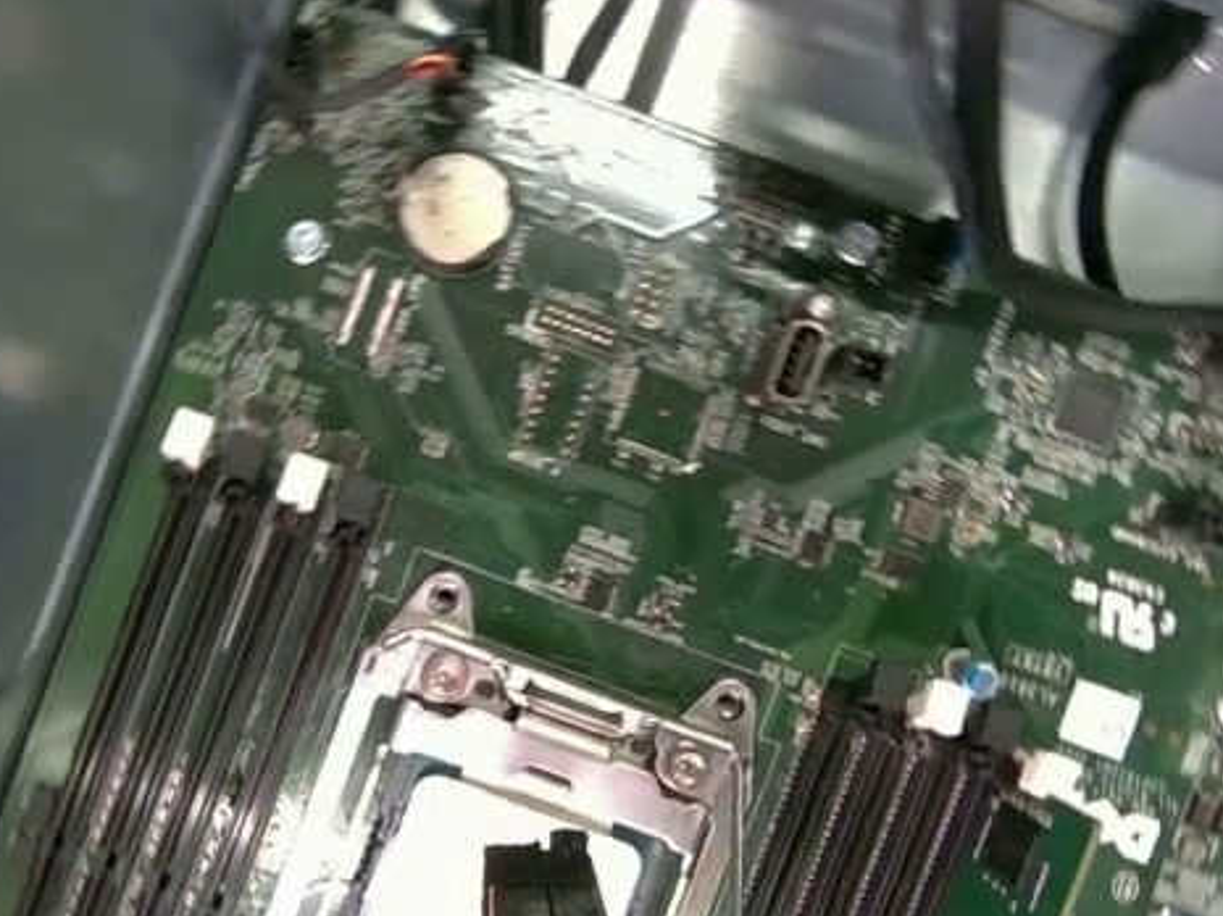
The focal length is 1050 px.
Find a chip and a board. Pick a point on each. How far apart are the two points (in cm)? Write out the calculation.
Chip: at (1092, 406), depth ≈ 19.2 cm
Board: at (1079, 511), depth ≈ 19.2 cm
Difference across the image ≈ 2.0 cm
Depth difference = 19.2 - 19.2 = 0.0 cm
Total distance = √(difference across the image² + depth difference²) = √(2.0² + 0.0²) = 2.0 cm
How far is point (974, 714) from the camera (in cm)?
17.8
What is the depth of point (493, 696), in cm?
18.9
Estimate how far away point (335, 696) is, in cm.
19.0
